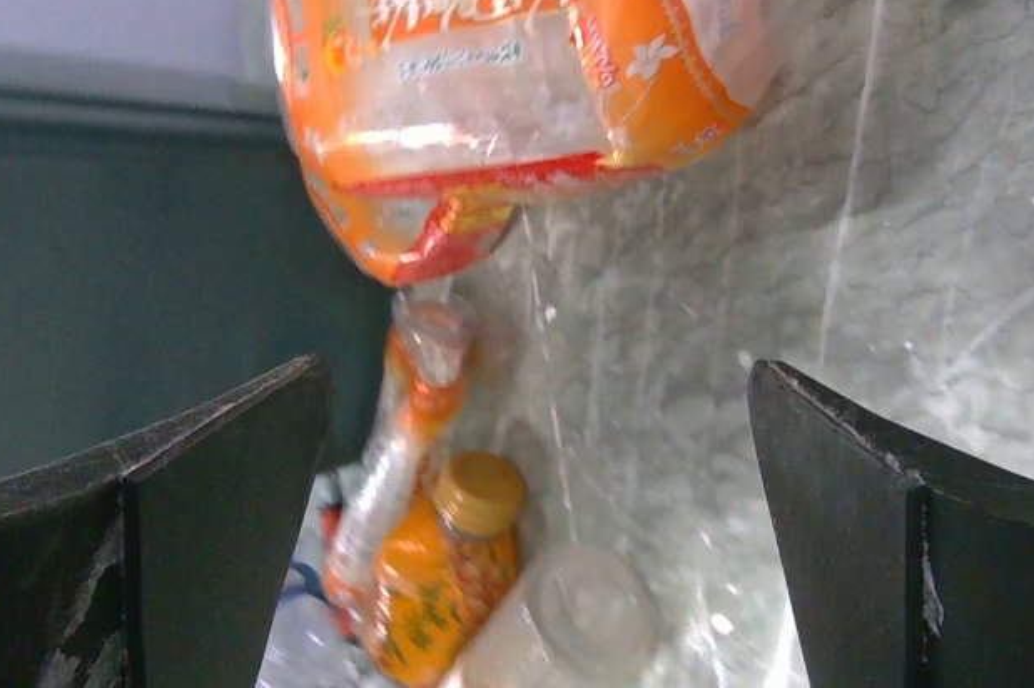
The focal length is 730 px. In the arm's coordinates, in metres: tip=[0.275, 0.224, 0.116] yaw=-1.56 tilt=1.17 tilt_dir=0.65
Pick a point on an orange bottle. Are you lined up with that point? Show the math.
Orange bottle: pixel (445, 566)
Where the gripper would land, going straight down: (839, 341)
Gap right in the image ≈ -0.179 m
Gap up in the image ≈ -0.120 m
Image right, in the arm's axes = (cos(yaw), sin(yaw)) = (cos(-1.56), sin(-1.56)) = (0.011, -1.000)
Image up, in the arm's axes = (-sin(yaw), cos(yaw)) = (1.000, 0.011)
Move = gap right × image right + gap up × image up = -0.179 × (0.011, -1.000) + (-0.120) × (1.000, 0.011) = (-0.122, 0.178) m
Target = tip + move = (0.275, 0.224) + (-0.122, 0.178) = (0.153, 0.402) m
Distance to move = √((-0.122)² + 0.178²) = 0.216 m
Lined up (within 0.02 m)? 0.216 ≥ 0.02, so no
